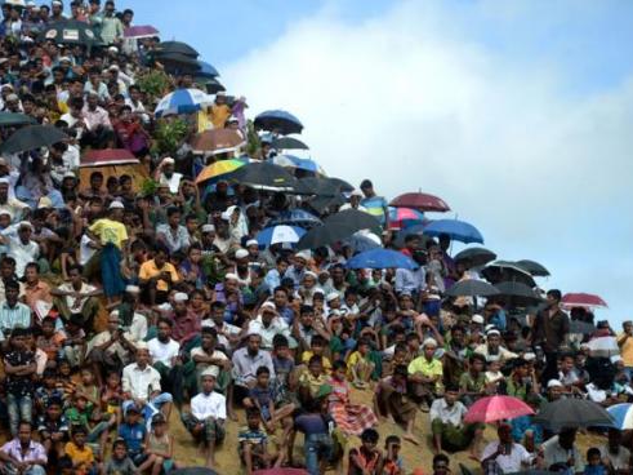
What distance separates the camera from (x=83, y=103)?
31916mm

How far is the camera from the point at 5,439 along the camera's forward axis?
2151 cm

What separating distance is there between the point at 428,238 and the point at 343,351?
696cm

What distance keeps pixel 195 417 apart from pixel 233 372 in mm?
1374

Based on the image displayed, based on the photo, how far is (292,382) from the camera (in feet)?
77.3

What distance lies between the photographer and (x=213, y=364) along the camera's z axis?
76.1 ft

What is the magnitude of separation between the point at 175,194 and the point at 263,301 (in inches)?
175

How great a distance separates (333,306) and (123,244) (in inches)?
141

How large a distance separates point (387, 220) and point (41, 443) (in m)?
13.7

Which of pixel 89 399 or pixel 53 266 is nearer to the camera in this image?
pixel 89 399

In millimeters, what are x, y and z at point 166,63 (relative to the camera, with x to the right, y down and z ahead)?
(-3731, -4326, 40246)

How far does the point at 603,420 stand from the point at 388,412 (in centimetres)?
341

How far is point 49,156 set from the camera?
2893 centimetres

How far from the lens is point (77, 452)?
68.9 ft

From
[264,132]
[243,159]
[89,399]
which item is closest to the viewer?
[89,399]

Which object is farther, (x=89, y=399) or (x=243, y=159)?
(x=243, y=159)

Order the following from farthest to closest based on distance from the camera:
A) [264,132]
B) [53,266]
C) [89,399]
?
[264,132]
[53,266]
[89,399]

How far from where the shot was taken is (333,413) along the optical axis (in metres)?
23.7

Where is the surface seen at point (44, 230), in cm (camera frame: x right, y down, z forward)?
(-438, -11, 2599)

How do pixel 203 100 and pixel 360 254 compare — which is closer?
pixel 360 254

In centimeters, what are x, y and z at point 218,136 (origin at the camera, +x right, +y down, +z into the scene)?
(-197, -203, 3237)

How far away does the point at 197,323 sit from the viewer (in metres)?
24.4

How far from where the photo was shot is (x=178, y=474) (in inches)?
792
